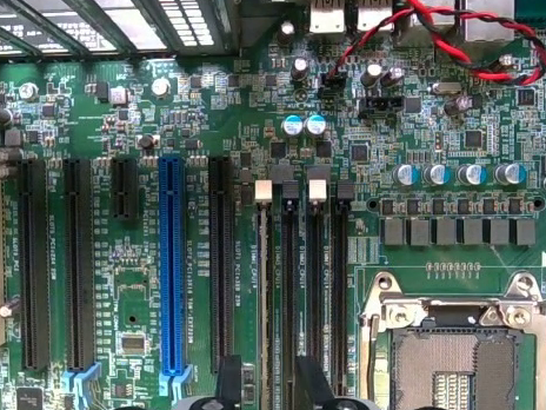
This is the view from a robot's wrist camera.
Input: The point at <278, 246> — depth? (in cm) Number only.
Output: 19.6
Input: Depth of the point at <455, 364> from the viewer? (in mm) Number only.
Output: 198
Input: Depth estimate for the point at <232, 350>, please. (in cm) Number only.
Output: 19.7
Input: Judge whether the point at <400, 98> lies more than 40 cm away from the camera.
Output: No.
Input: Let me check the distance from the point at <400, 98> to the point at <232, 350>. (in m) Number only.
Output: 0.125
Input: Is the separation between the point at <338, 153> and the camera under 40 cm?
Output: Yes.
